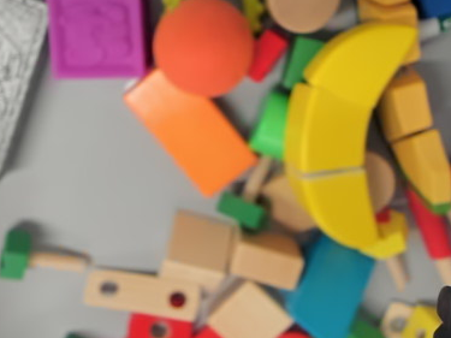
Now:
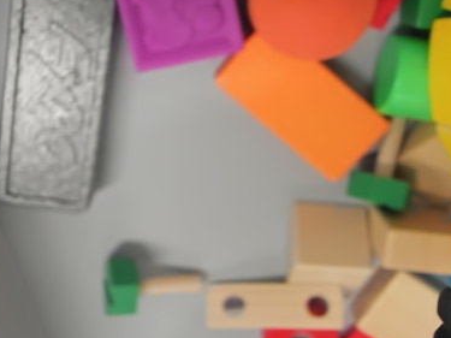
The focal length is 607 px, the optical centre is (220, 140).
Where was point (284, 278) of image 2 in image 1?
[156, 272]
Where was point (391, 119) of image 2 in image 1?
[260, 156]
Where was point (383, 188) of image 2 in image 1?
[243, 209]
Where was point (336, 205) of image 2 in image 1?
[210, 218]
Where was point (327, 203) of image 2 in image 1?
[201, 216]
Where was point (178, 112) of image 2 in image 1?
[90, 118]
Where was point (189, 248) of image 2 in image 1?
[80, 234]
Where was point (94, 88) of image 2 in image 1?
[20, 85]
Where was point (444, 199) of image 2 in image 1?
[294, 228]
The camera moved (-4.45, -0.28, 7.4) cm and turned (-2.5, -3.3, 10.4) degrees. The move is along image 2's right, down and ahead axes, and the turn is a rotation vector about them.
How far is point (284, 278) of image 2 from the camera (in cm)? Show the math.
Match in image 1: (156, 272)
Lens distortion: small
Corrected for the turn = (156, 272) rotated by (2.5, 3.3, -10.4) degrees = (214, 250)
Parallax in x = 214 - 284 = -70 px
Pixels from centre = 214 - 220 = -6 px
Depth = (focal length × move right - pixels from centre × move ahead) / parallax = (607 × (-4.45) - (-6) × 7.4) / (-70) = (-2701.15 - (-44.4)) / (-70) = -2656.75 / (-70) = 38.0 cm
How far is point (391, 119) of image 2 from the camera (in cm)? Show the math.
Match in image 1: (260, 156)
Lens distortion: small
Corrected for the turn = (260, 156) rotated by (2.5, 3.3, -10.4) degrees = (295, 119)
Parallax in x = 295 - 391 = -96 px
Pixels from centre = 295 - 220 = 75 px
Depth = (focal length × move right - pixels from centre × move ahead) / parallax = (607 × (-4.45) - 75 × 7.4) / (-96) = (-2701.15 - 555) / (-96) = -3256.15 / (-96) = 33.9 cm
